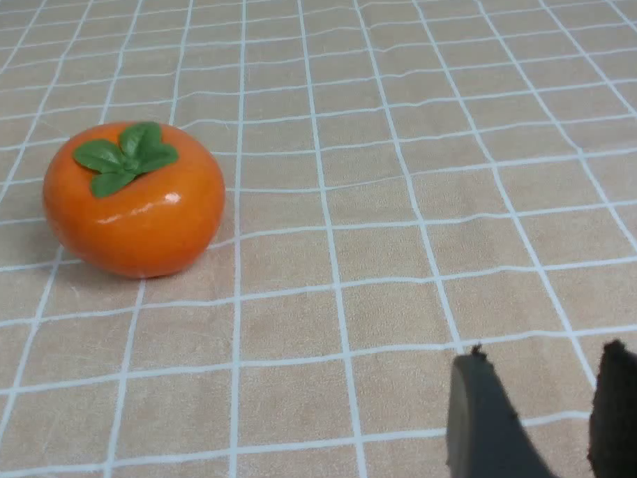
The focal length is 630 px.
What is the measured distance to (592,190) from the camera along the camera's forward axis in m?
0.34

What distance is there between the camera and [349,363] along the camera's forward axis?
26.9cm

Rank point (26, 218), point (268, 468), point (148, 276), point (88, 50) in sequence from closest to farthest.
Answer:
point (268, 468), point (148, 276), point (26, 218), point (88, 50)

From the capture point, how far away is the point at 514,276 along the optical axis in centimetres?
30.2

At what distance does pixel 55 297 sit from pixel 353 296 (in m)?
0.15

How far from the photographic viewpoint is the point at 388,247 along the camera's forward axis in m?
0.32

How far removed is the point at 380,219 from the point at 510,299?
0.264ft

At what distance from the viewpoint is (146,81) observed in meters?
0.47

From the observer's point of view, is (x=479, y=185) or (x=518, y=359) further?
(x=479, y=185)

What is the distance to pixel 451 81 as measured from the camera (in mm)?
443

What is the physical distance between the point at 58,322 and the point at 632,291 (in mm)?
265

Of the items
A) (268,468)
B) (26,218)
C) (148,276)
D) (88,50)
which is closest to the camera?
(268,468)

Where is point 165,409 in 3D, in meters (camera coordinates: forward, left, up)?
(0.257, 0.063, -0.070)

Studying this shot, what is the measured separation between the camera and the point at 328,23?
1.719ft

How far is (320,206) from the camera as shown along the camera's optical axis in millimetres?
348

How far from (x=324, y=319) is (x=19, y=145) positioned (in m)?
0.26

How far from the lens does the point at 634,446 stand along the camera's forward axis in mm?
96

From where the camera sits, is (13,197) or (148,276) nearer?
(148,276)

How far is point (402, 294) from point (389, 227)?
0.157 ft

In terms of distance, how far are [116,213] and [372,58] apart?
0.27 metres

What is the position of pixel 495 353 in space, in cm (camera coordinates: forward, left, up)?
(27.0, -7.5, -4.8)

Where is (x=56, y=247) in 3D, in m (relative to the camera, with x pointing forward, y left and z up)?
(0.338, 0.141, -0.005)

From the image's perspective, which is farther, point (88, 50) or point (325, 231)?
point (88, 50)
